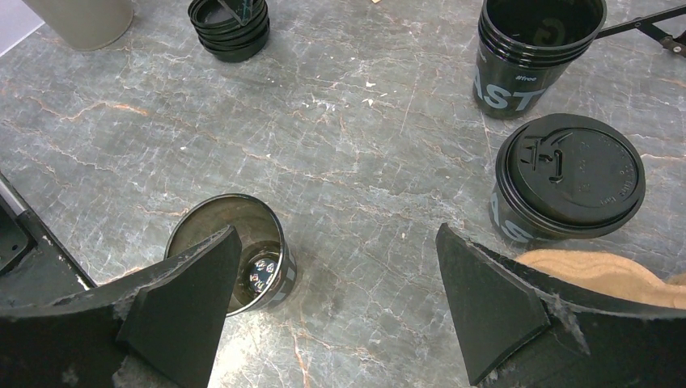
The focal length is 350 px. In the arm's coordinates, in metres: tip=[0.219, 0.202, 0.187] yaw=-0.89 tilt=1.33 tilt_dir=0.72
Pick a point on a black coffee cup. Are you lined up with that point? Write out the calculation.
Black coffee cup: pixel (536, 34)
Going straight down, the gripper lands at: (365, 298)
Error right in the image ~ 0.171 m
Error up in the image ~ 0.227 m
Image right, in the arm's axes = (cos(yaw), sin(yaw)) = (cos(-0.89), sin(-0.89)) = (0.629, -0.777)
Image up, in the arm's axes = (-sin(yaw), cos(yaw)) = (0.777, 0.629)
Move = error right * image right + error up * image up = 0.171 * (0.629, -0.777) + 0.227 * (0.777, 0.629) = (0.284, 0.010) m
Target = tip + move = (0.219, 0.202) + (0.284, 0.010) = (0.503, 0.212) m
Length of the move = sqrt(0.284**2 + 0.010**2) = 0.284 m
Lined up (within 0.02 m)? 0.284 >= 0.02, so no
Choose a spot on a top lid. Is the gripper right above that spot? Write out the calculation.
Top lid: pixel (575, 166)
Going straight down, the gripper lands at: (365, 298)
Error right in the image ~ 0.146 m
Error up in the image ~ 0.066 m
Image right, in the arm's axes = (cos(yaw), sin(yaw)) = (cos(-0.89), sin(-0.89)) = (0.629, -0.777)
Image up, in the arm's axes = (-sin(yaw), cos(yaw)) = (0.777, 0.629)
Move = error right * image right + error up * image up = 0.146 * (0.629, -0.777) + 0.066 * (0.777, 0.629) = (0.143, -0.072) m
Target = tip + move = (0.219, 0.202) + (0.143, -0.072) = (0.362, 0.130) m
Length of the move = sqrt(0.143**2 + (-0.072)**2) = 0.160 m
Lined up (within 0.02 m)? 0.160 >= 0.02, so no
